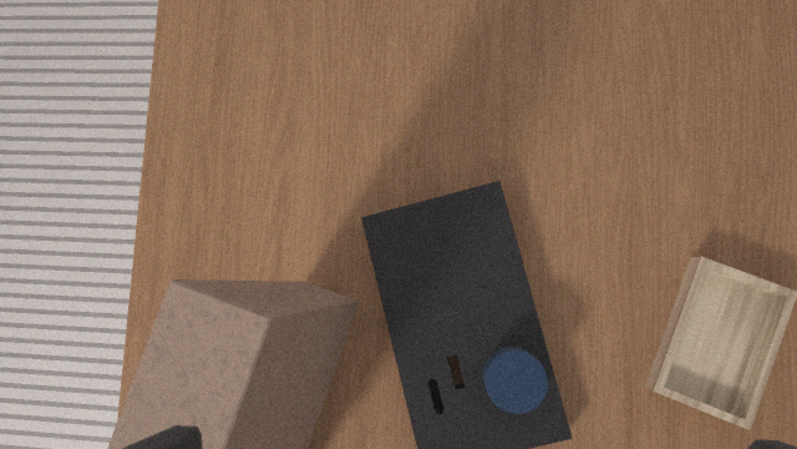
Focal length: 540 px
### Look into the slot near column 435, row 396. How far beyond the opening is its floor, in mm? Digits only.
11

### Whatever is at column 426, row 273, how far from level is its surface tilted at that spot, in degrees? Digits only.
0

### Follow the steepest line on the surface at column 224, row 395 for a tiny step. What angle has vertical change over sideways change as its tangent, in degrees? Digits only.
0

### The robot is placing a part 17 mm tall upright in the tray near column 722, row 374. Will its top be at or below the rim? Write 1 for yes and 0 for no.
0

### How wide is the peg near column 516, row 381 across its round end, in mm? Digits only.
36

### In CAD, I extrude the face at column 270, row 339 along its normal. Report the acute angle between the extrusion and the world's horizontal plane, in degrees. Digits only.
0

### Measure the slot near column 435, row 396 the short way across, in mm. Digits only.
6

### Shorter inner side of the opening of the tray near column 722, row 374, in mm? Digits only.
49

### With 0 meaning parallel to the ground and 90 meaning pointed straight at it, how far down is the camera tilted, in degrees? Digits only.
81

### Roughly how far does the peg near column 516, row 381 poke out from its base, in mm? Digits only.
18

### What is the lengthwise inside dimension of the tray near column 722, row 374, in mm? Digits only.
78

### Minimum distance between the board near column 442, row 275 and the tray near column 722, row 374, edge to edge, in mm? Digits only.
54

